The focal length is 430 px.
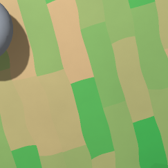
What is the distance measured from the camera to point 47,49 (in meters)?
0.47

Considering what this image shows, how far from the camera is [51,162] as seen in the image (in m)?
0.50

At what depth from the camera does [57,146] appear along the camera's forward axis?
49.5cm

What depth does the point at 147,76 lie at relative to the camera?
1.594 ft

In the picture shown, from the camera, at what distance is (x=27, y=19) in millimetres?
455

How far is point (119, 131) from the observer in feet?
1.64
